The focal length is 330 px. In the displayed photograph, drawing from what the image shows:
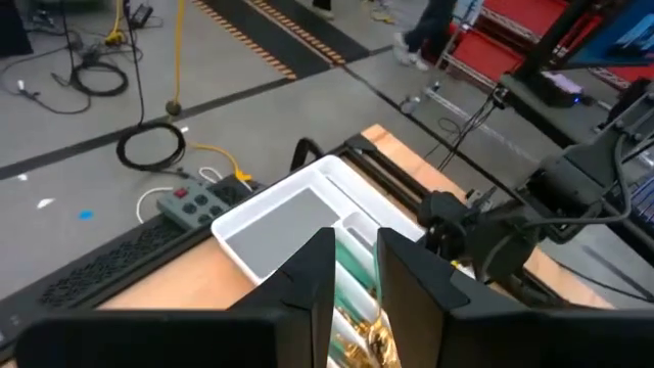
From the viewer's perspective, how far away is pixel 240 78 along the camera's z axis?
2294 millimetres

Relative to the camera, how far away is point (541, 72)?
39.72 inches

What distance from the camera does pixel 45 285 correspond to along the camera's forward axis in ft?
2.189

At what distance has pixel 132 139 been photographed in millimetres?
1637

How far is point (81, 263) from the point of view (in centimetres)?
71.4

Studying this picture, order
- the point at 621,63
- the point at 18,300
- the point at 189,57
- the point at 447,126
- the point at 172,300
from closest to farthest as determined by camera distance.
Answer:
the point at 172,300 < the point at 18,300 < the point at 621,63 < the point at 189,57 < the point at 447,126

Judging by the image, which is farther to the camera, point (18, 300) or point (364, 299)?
point (18, 300)

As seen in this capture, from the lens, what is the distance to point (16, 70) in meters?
1.763

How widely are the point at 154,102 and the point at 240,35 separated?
110.2cm

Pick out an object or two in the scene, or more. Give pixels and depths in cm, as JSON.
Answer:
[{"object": "tray", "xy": [277, 219], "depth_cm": 60.1}]

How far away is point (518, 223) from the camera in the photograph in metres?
0.338

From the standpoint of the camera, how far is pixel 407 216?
704 millimetres

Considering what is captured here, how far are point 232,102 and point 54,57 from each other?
102.4cm

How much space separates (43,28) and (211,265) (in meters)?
2.395

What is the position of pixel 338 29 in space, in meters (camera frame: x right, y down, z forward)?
(0.091, -1.579, 3.289)

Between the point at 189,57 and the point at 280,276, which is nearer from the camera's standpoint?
the point at 280,276

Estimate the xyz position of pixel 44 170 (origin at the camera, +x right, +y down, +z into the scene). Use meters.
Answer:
(-1.258, -0.076, 1.444)

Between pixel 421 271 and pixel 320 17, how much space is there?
3.713m
